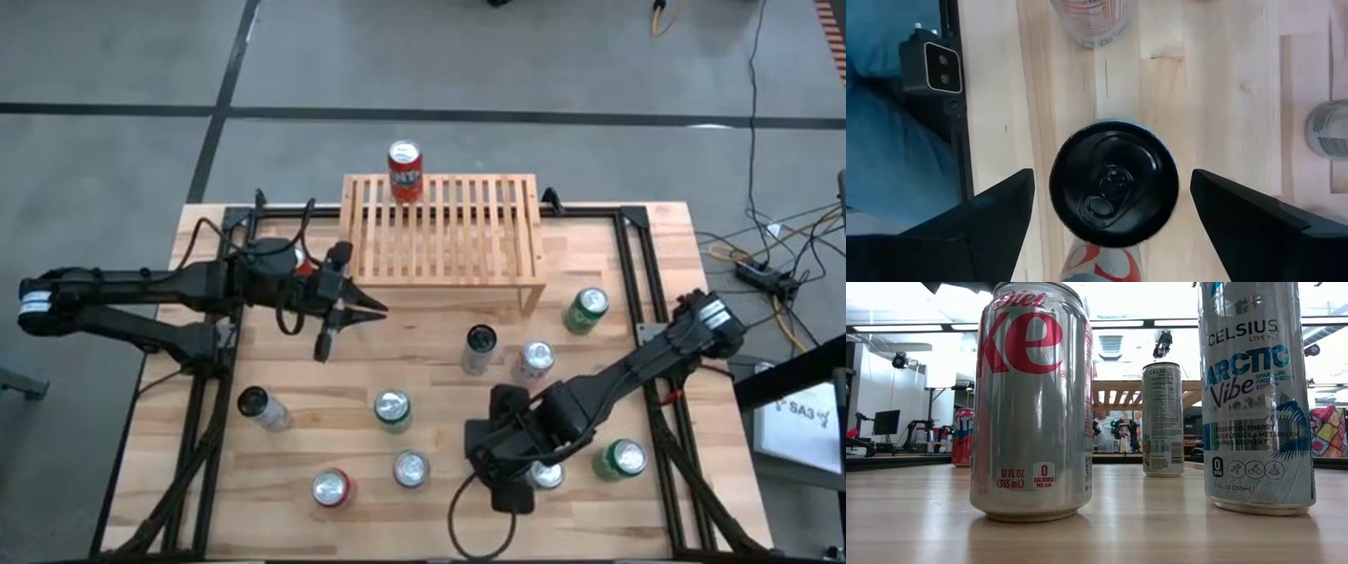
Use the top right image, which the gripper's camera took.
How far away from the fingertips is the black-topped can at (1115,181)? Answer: 0.1 in.
